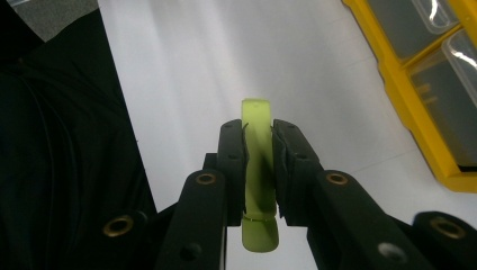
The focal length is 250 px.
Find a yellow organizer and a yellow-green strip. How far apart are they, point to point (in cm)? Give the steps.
Yellow organizer: at (420, 140), depth: about 26.0 cm
Yellow-green strip: at (259, 169), depth: about 9.1 cm
Gap in the image plane: about 18.7 cm
Depth gap = 26.0 - 9.1 = 16.9 cm
Total distance = sqrt(gap in the image plane^2 + depth gap^2) = sqrt(18.7^2 + 16.9^2) = 25.2 cm
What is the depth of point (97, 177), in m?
0.342
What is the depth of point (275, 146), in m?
0.089
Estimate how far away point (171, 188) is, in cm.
28.7
